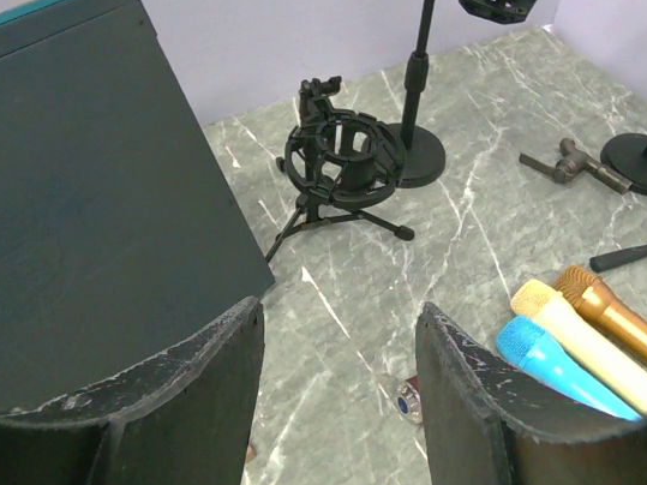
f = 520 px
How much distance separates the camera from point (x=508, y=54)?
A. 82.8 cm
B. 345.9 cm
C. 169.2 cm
A
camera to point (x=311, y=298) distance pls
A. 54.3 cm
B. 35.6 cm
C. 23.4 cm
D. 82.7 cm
A
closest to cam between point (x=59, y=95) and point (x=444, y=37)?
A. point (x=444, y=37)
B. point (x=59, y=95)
B
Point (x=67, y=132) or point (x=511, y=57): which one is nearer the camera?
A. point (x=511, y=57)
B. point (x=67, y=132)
B
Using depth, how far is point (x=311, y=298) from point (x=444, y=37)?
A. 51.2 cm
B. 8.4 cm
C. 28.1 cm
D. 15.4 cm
A
